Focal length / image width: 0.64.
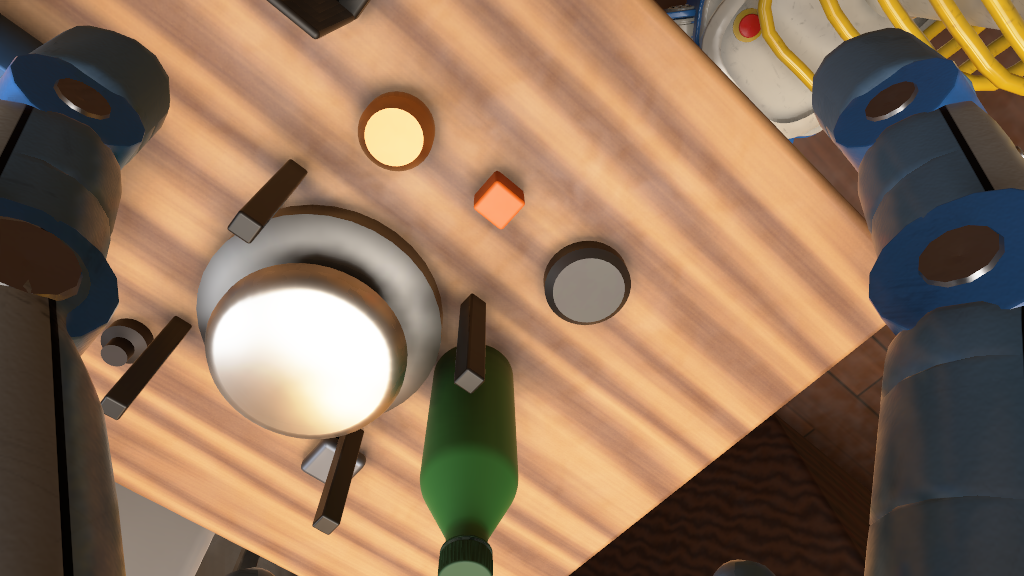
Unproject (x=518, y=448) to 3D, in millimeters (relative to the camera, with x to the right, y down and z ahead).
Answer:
(6, 148, 609)

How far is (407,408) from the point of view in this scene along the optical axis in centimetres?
58.5

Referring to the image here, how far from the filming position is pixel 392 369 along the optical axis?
18.76 inches

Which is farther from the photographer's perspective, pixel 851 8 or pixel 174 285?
pixel 851 8

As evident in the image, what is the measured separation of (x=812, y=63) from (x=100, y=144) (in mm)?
1112

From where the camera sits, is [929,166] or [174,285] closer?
[929,166]

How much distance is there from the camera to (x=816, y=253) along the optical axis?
52.8 centimetres

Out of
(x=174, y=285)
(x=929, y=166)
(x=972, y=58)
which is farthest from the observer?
(x=972, y=58)

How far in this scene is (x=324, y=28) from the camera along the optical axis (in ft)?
1.146

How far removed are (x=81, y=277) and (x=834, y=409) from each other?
1.844 metres

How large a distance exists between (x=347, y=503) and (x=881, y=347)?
4.645ft

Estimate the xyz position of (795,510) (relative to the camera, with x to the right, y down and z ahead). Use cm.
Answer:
(60.1, 47.2, 140.5)

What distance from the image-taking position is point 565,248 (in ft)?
1.692

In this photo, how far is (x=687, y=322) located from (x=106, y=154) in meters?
0.513

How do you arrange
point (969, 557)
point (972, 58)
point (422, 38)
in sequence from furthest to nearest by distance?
point (972, 58) → point (422, 38) → point (969, 557)

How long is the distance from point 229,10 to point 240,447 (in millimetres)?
371

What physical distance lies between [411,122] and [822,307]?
36.5 cm

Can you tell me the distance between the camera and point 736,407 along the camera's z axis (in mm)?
595

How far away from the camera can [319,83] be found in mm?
458

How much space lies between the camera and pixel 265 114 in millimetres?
466

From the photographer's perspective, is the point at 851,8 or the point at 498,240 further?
the point at 851,8

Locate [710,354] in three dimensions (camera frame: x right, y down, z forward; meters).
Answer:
(0.170, 0.057, 0.568)

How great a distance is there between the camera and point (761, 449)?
1.579m
